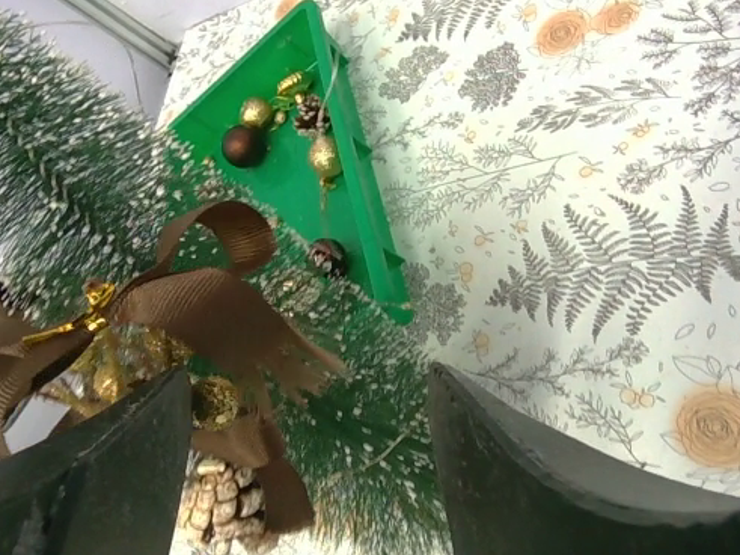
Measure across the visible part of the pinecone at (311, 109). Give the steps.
Actual span ≈ 4.0 cm
Opposite edges: (311, 95), (311, 136)
Apparent span = 136 - 95 = 41 px
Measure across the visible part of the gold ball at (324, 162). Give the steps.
Actual span ≈ 3.9 cm
Opposite edges: (319, 138), (329, 179)
Apparent span = √((329 - 319)² + (179 - 138)²) = 42 px
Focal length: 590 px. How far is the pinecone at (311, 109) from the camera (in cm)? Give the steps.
Distance = focal length × actual span / apparent span = 590 × 4.0 / 41 = 57.6 cm
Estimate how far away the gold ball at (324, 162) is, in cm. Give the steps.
Distance = focal length × actual span / apparent span = 590 × 3.9 / 42 = 54.8 cm
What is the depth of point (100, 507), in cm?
8.7
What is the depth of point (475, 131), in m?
0.49
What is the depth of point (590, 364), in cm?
37.7
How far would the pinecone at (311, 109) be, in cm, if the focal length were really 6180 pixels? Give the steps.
Distance = focal length × actual span / apparent span = 6180 × 4.0 / 41 = 602.9 cm
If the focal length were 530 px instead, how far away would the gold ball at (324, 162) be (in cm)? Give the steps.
Distance = focal length × actual span / apparent span = 530 × 3.9 / 42 = 49.2 cm
